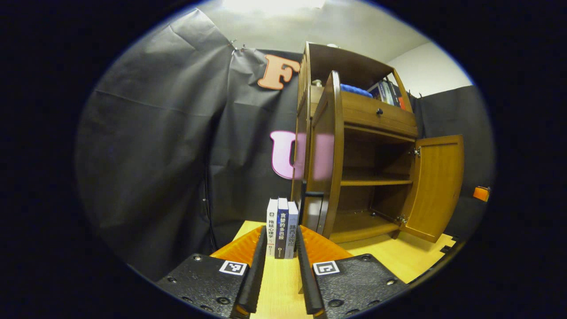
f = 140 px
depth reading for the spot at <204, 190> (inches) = 20.2
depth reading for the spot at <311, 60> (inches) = 23.2
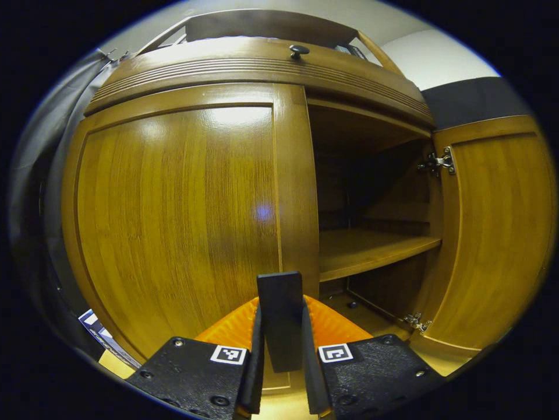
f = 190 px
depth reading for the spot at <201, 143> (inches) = 5.1
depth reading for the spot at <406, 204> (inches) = 12.1
